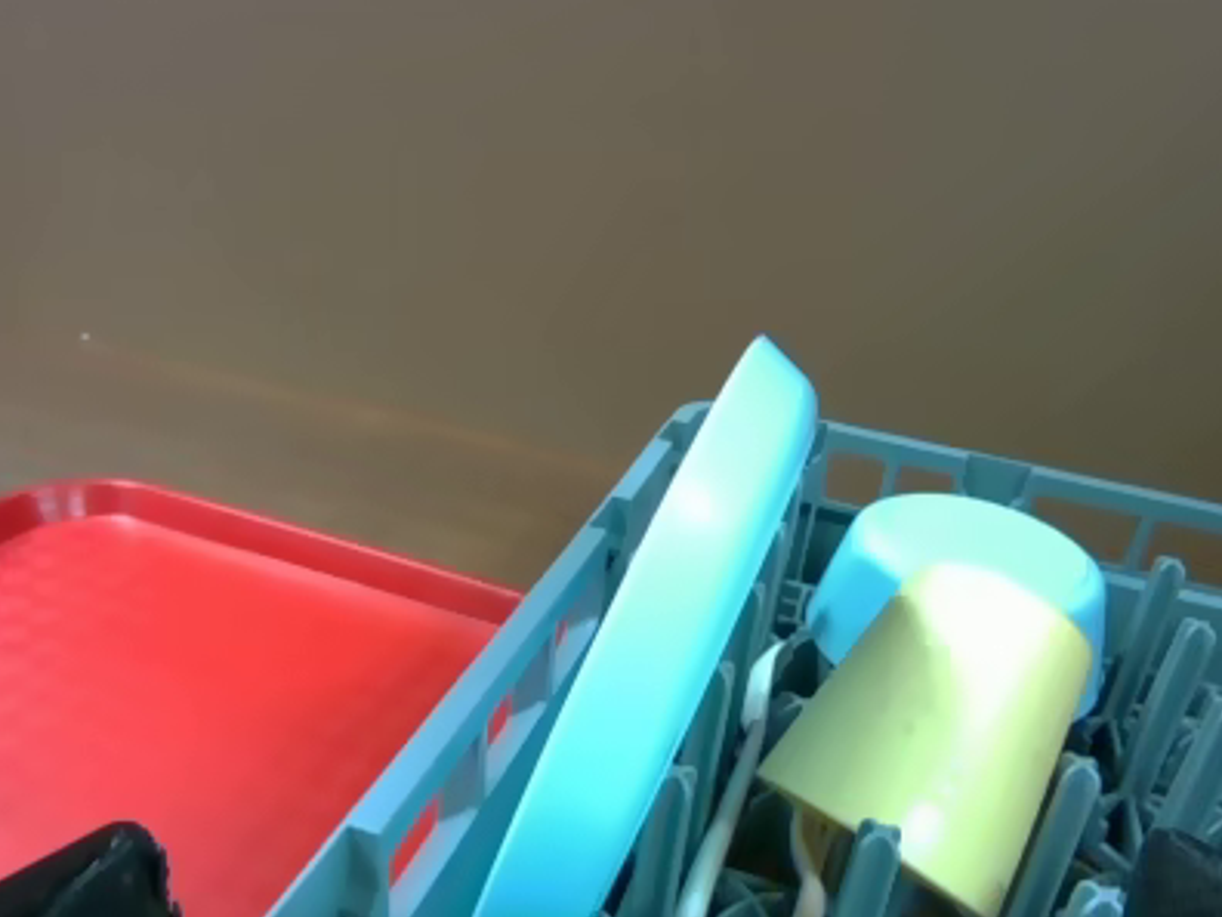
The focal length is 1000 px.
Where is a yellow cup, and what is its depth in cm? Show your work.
Position in the image: (918, 751)
Opposite edges: (850, 658), (1047, 780)
Apparent size = sqrt((1047 - 850)^2 + (780 - 658)^2) = 232 px
Real size ≈ 6.1 cm
Distance = focal length * real size / apparent size = 1000 * 6.1 / 232 = 26.3 cm
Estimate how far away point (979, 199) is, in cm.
54.2
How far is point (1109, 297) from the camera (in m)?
0.542
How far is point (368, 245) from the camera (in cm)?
65.6
